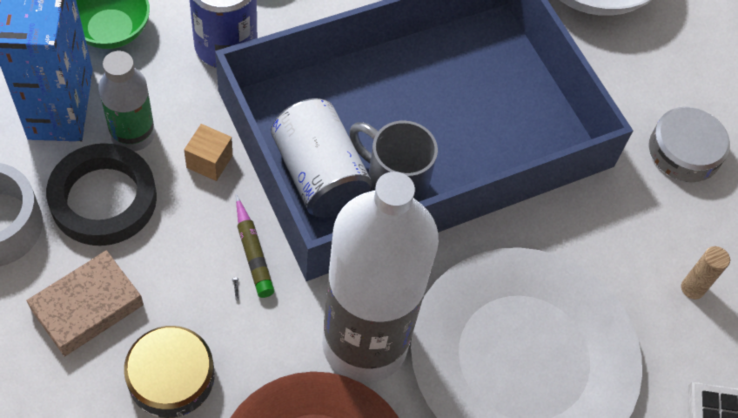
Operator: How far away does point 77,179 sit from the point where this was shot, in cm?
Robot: 115.8
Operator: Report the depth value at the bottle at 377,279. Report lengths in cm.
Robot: 86.7
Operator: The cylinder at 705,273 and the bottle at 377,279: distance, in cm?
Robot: 40.7
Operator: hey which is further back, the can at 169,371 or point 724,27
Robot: point 724,27
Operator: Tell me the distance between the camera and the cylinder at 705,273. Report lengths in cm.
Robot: 109.6
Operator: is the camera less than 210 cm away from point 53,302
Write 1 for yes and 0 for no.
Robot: 1
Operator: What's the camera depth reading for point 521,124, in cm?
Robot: 123.6
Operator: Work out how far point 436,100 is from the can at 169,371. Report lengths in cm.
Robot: 44.6
